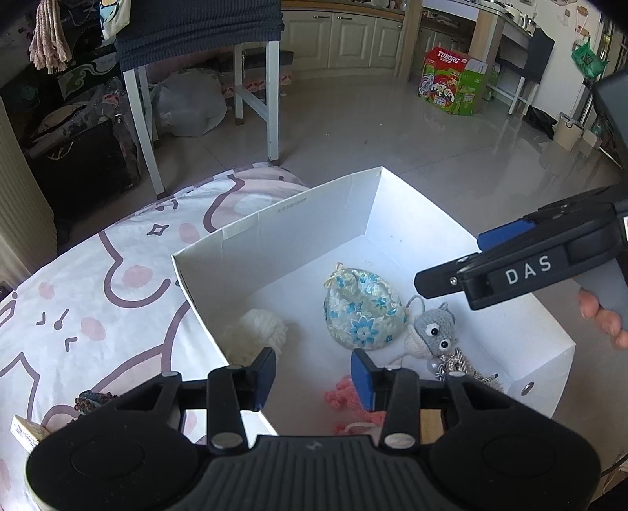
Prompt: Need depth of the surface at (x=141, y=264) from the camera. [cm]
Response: Its depth is about 36 cm.

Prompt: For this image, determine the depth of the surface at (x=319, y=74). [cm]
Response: I'd say 138 cm.

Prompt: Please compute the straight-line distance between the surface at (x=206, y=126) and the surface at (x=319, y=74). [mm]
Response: Estimated: 900 mm.

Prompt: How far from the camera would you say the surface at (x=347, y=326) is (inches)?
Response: Its depth is about 12 in.

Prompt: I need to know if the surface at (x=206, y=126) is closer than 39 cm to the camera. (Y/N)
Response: N

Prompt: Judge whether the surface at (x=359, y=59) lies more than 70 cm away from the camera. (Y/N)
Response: Y

